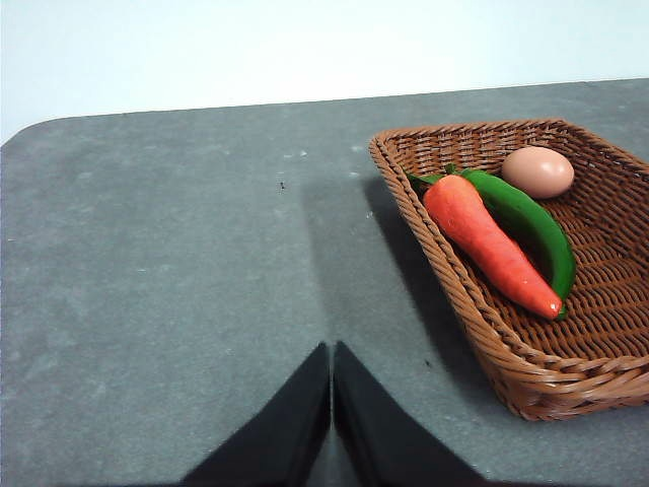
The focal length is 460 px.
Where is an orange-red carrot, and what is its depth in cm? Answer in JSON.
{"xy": [453, 205], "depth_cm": 33.7}
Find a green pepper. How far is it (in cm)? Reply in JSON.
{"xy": [519, 215], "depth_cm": 34.3}
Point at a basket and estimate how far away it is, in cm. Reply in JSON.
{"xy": [582, 364], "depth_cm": 18.7}
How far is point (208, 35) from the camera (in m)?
0.64
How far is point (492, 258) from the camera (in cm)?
29.8
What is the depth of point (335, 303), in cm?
32.3
